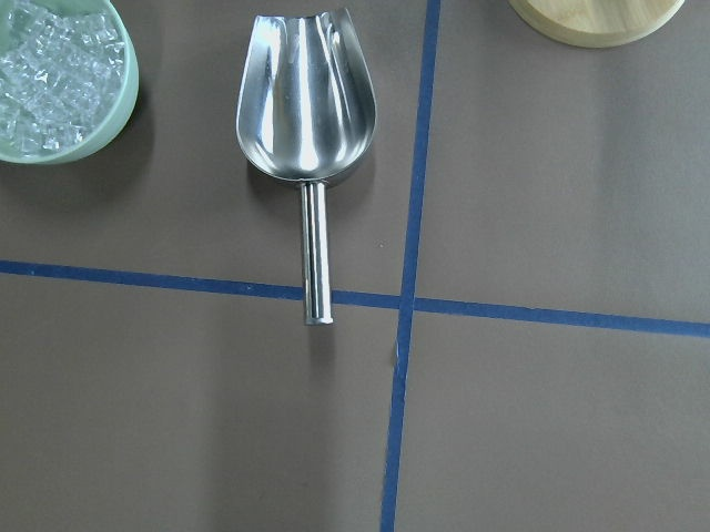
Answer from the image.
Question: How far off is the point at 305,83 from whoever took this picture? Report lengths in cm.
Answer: I'd say 37.2cm.

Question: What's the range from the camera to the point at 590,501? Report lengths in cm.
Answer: The point at 590,501 sits about 36.6cm away.

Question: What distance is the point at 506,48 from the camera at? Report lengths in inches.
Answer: That's 15.4in.

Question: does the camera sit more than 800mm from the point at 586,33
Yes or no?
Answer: No

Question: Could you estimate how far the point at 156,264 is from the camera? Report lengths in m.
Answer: It's roughly 0.391m from the lens.

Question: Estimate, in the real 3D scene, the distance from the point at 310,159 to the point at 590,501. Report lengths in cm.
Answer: Just about 31.7cm.

